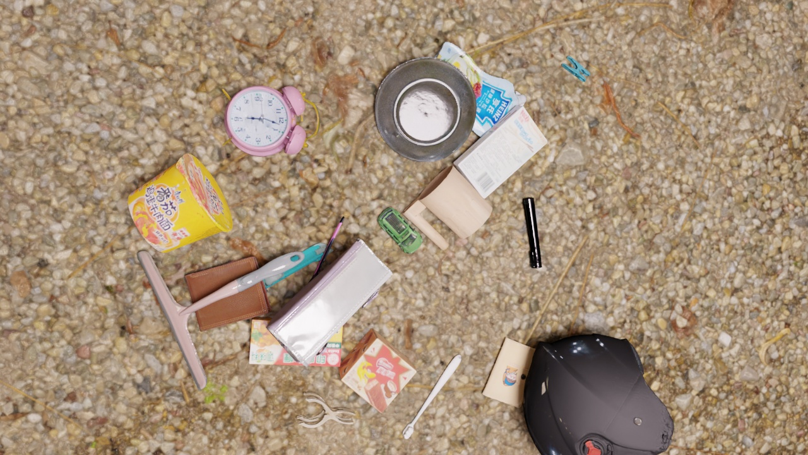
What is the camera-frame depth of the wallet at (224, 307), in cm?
97.1
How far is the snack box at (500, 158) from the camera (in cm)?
103.1
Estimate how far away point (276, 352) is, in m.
0.99
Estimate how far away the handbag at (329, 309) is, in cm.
93.4
